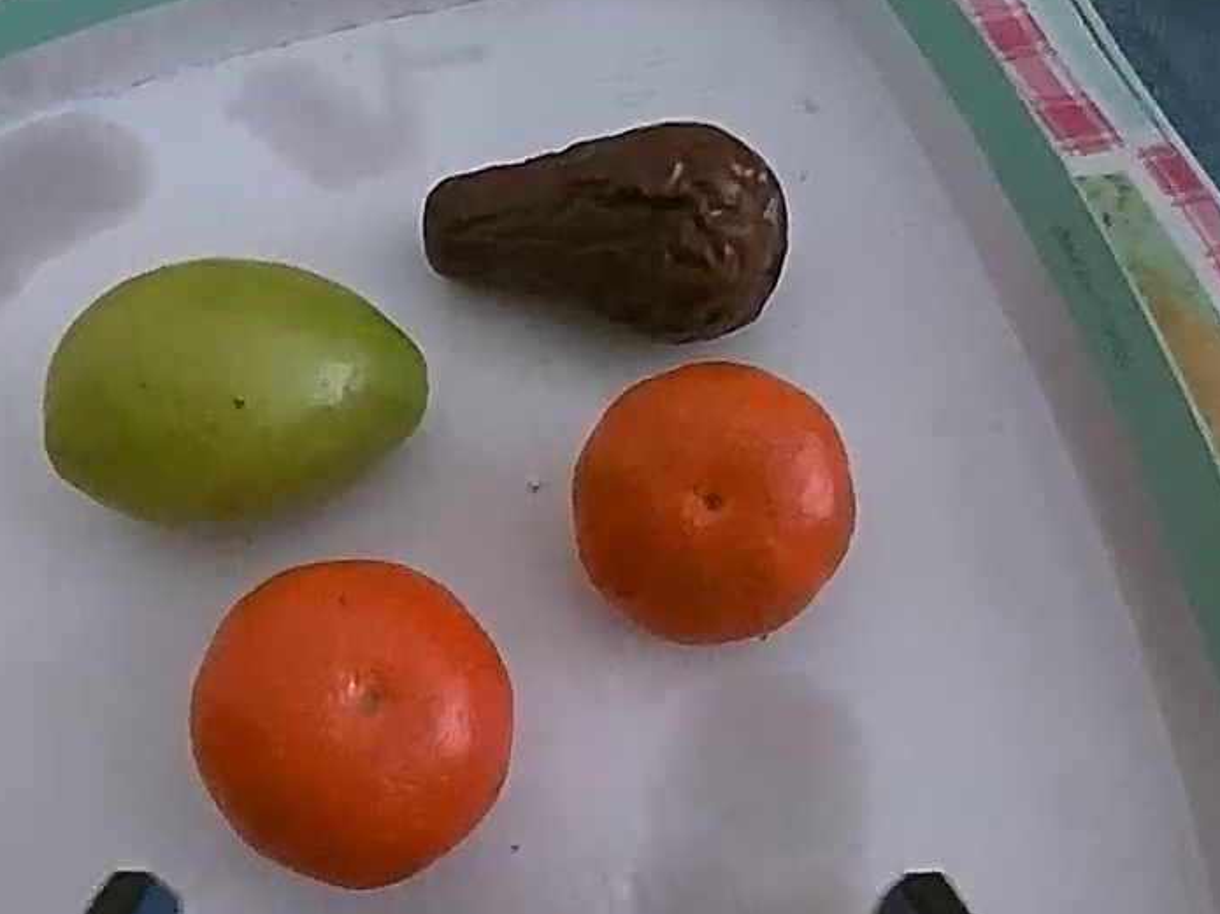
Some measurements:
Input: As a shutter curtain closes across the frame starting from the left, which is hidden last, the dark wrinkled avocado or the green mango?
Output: The dark wrinkled avocado
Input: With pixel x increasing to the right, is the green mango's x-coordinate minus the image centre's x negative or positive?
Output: Negative
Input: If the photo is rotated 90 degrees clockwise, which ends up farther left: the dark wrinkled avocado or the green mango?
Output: The green mango
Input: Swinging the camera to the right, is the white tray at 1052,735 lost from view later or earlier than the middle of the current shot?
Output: Later
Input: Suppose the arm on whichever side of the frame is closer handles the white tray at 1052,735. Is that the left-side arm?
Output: No
